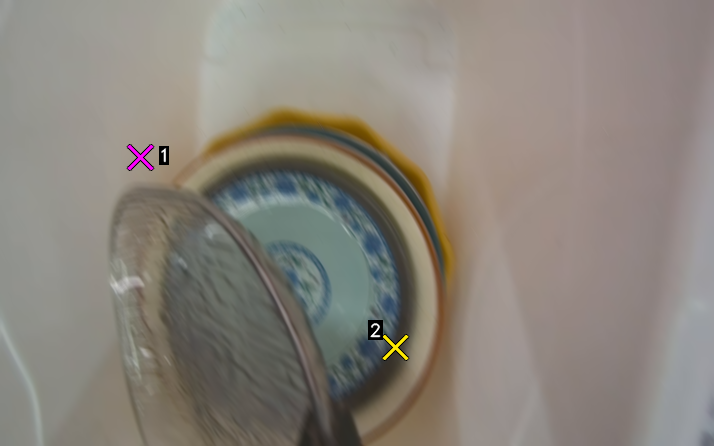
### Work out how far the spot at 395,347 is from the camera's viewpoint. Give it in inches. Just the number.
7.5

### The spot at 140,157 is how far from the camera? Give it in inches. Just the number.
7.5

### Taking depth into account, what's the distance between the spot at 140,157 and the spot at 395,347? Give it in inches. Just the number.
7.4

